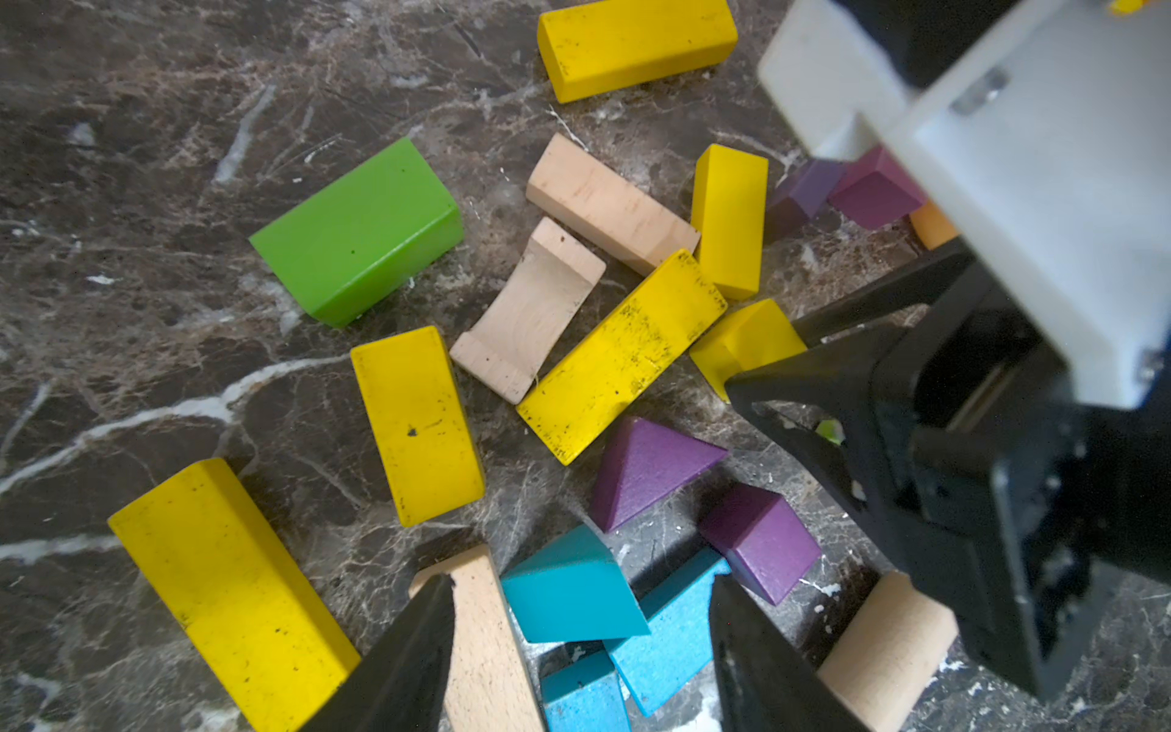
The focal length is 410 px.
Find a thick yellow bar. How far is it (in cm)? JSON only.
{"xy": [233, 588], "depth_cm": 13.3}
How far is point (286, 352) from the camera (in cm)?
15.6
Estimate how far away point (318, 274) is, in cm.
13.3
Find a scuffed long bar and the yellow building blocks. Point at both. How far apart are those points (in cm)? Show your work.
Scuffed long bar: pixel (622, 355), depth ~ 16.1 cm
Yellow building blocks: pixel (415, 424), depth ~ 13.6 cm
Difference across the image ~ 7.4 cm
Depth difference = 16.1 - 13.6 = 2.5 cm
Straight-line distance = sqrt(difference across the image**2 + depth difference**2) = sqrt(7.4**2 + 2.5**2) = 7.8 cm
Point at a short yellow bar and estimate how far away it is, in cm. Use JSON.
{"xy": [730, 219], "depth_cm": 18.5}
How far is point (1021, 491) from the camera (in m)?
0.070
